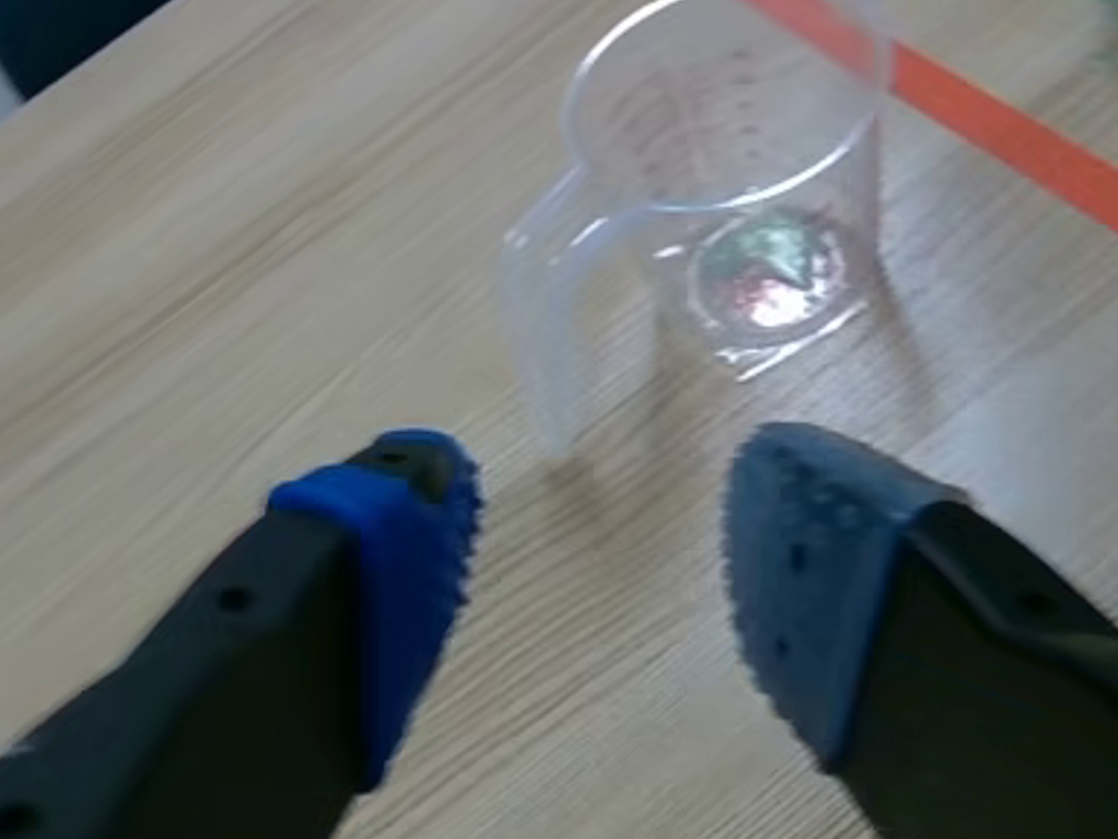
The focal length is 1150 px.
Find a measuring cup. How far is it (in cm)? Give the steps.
Pixel: (723, 112)
Endpoints: (623, 20), (767, 364)
Size in pixels = √((767 - 623)² + (364 - 20)²) = 373 px
True size ≈ 11.8 cm
Distance from the camera = focal length · true size / size in pixels = 1150 · 11.8 / 373 = 36.4 cm
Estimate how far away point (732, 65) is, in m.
0.36
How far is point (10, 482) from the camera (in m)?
0.46
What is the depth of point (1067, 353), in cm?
33.9
